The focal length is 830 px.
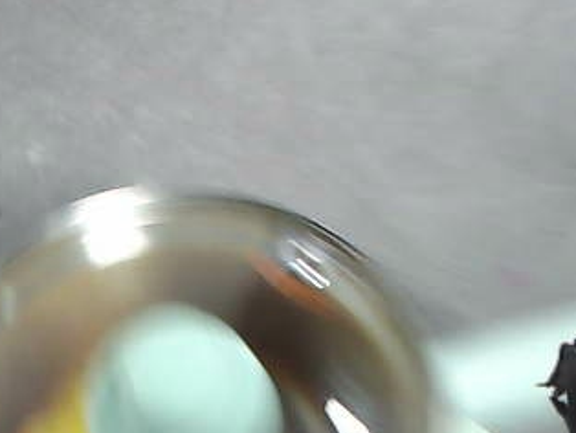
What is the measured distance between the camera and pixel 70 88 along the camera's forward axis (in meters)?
0.471

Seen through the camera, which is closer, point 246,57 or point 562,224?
point 562,224

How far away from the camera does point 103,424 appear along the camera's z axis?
0.694 ft

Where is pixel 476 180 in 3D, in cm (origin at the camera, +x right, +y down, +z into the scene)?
(10.4, -2.0, 46.7)

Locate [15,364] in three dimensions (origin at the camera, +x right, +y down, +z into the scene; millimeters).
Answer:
(-79, 43, 240)

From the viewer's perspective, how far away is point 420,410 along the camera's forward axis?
9.55 inches

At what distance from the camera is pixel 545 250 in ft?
1.474

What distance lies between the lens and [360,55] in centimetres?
50.6

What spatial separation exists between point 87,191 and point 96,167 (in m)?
0.016

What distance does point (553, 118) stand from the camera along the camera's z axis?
1.623 ft

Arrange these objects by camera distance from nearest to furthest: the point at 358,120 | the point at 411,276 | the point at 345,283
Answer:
the point at 345,283 < the point at 411,276 < the point at 358,120

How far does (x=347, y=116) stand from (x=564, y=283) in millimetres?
147

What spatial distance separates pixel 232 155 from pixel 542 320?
18.3 centimetres

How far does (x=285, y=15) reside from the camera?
0.518 meters

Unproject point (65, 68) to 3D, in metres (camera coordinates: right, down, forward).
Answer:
(-0.130, -0.086, 0.478)

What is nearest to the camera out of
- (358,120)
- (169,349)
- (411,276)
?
(169,349)

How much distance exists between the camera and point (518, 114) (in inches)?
19.44

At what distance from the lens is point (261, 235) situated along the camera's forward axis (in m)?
0.259

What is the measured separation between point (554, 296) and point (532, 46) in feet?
0.562

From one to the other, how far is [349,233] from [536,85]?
161 mm

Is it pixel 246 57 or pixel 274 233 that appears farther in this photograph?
pixel 246 57

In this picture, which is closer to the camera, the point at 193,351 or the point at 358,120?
the point at 193,351
